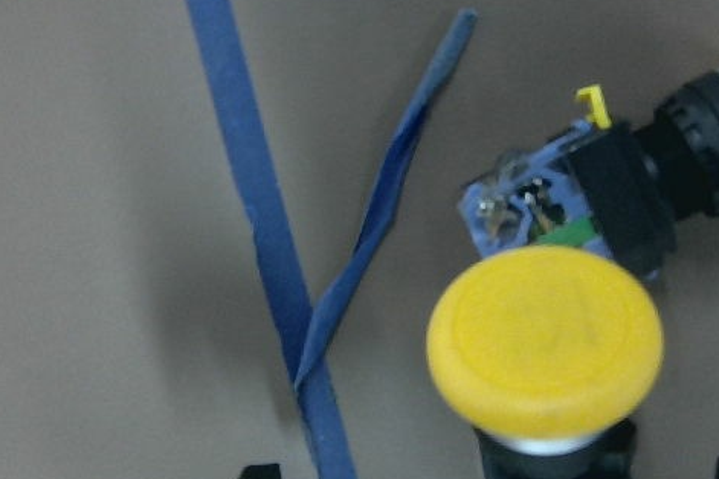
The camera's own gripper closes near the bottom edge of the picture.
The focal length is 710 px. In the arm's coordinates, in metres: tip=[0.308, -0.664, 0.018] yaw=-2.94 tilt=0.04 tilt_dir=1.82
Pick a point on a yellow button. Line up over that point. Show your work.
Yellow button: pixel (544, 336)
Where the gripper would land: (492, 476)
Offset right in the picture: about 0.004 m
Offset up in the picture: about 0.046 m
Picture right, in the arm's axes = (cos(yaw), sin(yaw)) = (cos(-2.94), sin(-2.94)) = (-0.980, -0.200)
Picture up, in the arm's axes = (-sin(yaw), cos(yaw)) = (0.200, -0.980)
Move = offset right * picture right + offset up * picture up = 0.004 * (-0.980, -0.200) + 0.046 * (0.200, -0.980) = (0.005, -0.046) m
Goal = tip + move = (0.308, -0.664) + (0.005, -0.046) = (0.313, -0.710) m
Distance to move = sqrt(0.005^2 + (-0.046)^2) = 0.046 m
Lined up to begin with (within 0.02 m)? 0.046 >= 0.02, so no
